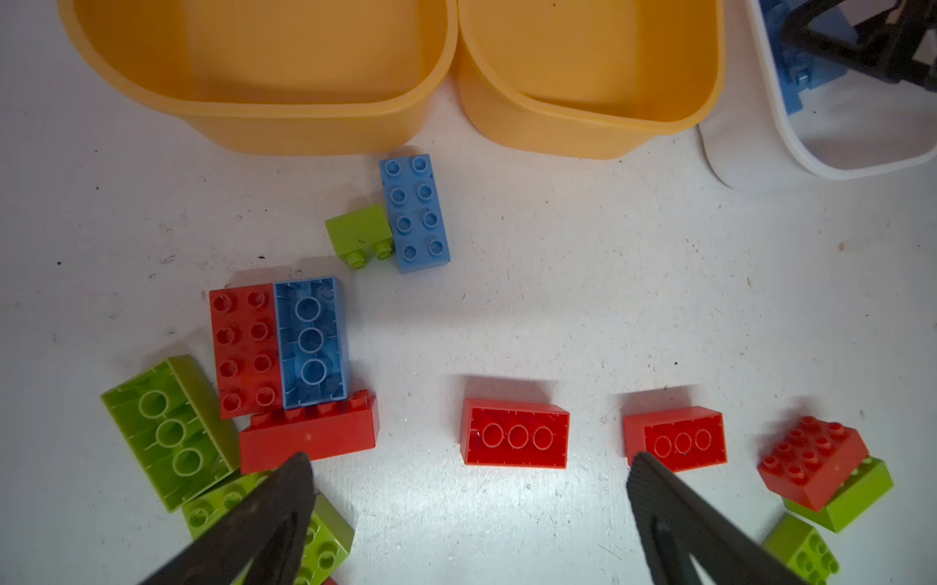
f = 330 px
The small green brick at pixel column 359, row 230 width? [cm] 3.2 cm
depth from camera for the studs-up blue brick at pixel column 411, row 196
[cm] 20.0 cm
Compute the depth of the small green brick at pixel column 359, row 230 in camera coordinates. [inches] 7.1 in
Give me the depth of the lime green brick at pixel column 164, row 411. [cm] 16.4 cm
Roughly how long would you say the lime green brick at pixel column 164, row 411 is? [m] 0.064 m
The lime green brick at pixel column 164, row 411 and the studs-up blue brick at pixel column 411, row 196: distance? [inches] 6.5 in
